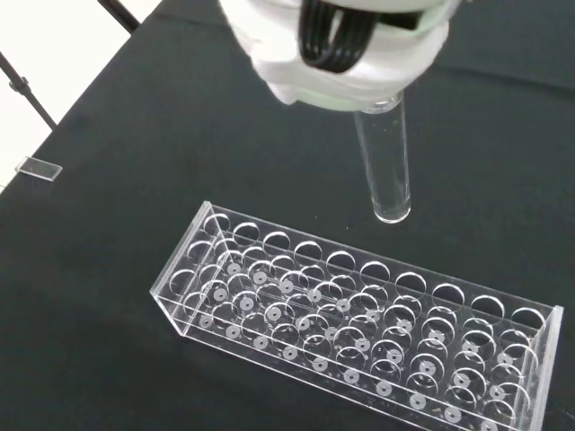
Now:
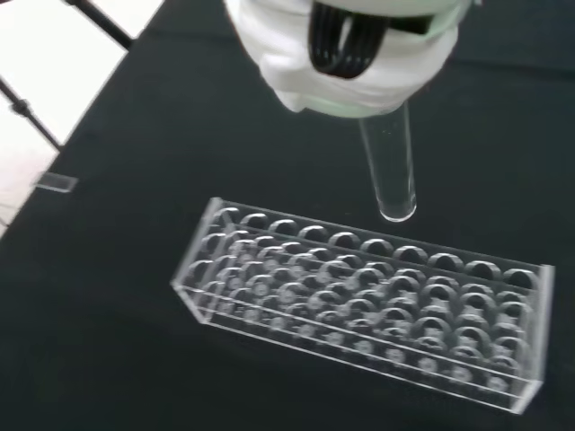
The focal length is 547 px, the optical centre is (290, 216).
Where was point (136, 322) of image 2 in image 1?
[108, 329]
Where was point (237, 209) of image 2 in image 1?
[228, 216]
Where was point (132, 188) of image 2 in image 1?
[120, 182]
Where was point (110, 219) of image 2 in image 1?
[92, 214]
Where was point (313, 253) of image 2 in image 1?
[305, 271]
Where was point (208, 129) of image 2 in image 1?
[206, 126]
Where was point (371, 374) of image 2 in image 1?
[354, 406]
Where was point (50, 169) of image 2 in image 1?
[36, 154]
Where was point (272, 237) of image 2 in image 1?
[263, 249]
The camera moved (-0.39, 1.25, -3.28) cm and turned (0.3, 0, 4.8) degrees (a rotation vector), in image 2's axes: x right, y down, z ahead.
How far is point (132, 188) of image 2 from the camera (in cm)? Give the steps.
Same point in image 1: (120, 182)
Lens distortion: small
Without the rotation = (120, 182) rotated by (-0.3, 0, -4.8) degrees = (118, 199)
Disparity in x = 118 - 132 = -14 px
Pixels from centre = 118 - 290 = -172 px
Depth = (focal length × move right - pixels from centre × move ahead) / disparity = (547 × (-0.39) - (-172) × (-3.28)) / (-14) = (-213.33 - 564.16) / (-14) = -777.49 / (-14) = 55.5 cm
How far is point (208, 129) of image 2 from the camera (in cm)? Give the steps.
Same point in image 1: (206, 126)
Lens distortion: small
Without the rotation = (206, 126) rotated by (-0.3, 0, -4.8) degrees = (199, 136)
Disparity in x = 199 - 208 = -9 px, too small to triangulate
Depth ≈ 59.3 cm
